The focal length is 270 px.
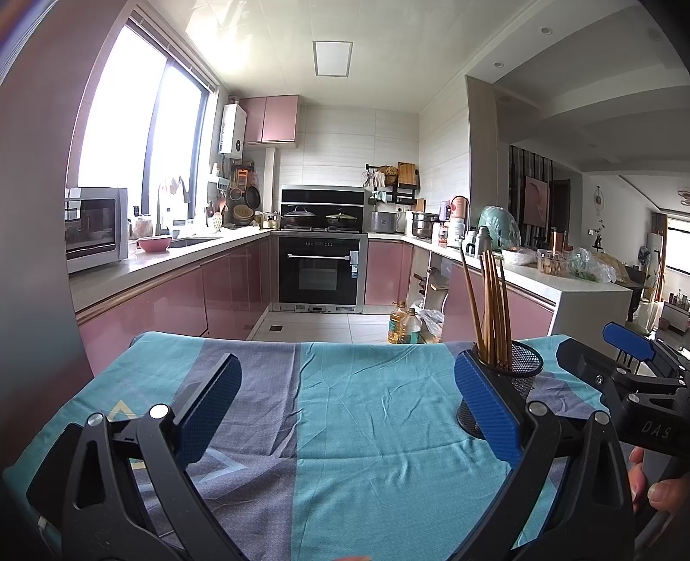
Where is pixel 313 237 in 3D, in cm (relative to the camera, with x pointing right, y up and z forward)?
(-30.9, 38.6, 240.6)

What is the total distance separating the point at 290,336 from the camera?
80.75 inches

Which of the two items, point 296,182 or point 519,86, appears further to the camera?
point 296,182

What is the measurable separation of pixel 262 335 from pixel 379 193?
75.14 inches

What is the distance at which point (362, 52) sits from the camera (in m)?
1.496

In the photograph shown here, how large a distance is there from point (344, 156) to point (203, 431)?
3050 mm

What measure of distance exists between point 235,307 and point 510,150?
148.95 inches

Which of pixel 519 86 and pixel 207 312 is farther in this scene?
pixel 519 86

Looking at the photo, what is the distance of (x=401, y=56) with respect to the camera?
59.37 inches

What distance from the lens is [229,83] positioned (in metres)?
1.870

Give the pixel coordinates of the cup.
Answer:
(513, 380)

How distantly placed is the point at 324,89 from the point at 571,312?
2.748 m

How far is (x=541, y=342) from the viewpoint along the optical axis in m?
0.458

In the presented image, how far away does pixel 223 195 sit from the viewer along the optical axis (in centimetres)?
224.4

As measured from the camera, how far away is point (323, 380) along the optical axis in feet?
1.174

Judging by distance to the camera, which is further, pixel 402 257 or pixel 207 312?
pixel 402 257

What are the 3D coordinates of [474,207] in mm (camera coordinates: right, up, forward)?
(938, 528, 1756)

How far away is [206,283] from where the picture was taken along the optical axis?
110.3 centimetres
